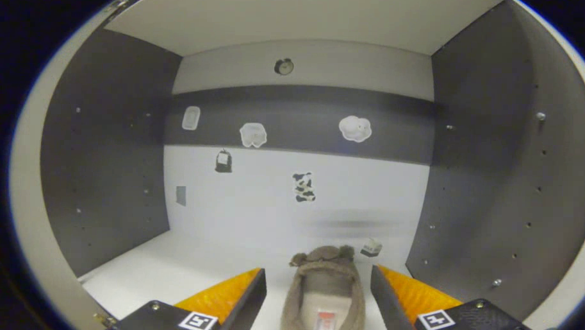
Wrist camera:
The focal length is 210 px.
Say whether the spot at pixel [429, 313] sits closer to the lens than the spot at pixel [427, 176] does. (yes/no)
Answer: Yes
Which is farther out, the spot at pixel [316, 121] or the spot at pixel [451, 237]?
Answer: The spot at pixel [316, 121]
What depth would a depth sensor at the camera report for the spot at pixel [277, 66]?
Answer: Approximately 30.1 centimeters
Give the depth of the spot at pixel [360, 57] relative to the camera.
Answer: Approximately 27.8 centimeters
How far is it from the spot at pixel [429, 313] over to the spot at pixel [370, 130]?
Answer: Approximately 27.5 centimeters
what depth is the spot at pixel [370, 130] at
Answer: Approximately 28.7 centimeters
